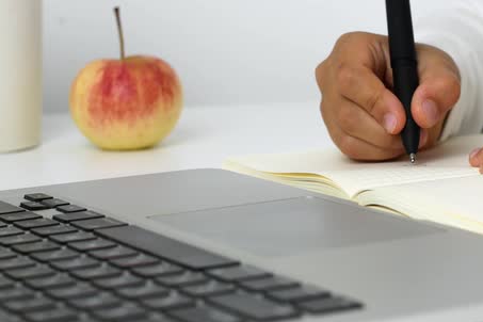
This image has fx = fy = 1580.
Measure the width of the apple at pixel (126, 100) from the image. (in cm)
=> 8 cm
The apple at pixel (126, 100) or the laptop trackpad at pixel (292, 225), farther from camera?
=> the apple
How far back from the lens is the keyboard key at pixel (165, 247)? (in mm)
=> 658 mm
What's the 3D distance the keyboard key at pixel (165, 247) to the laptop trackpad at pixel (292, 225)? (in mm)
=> 72 mm
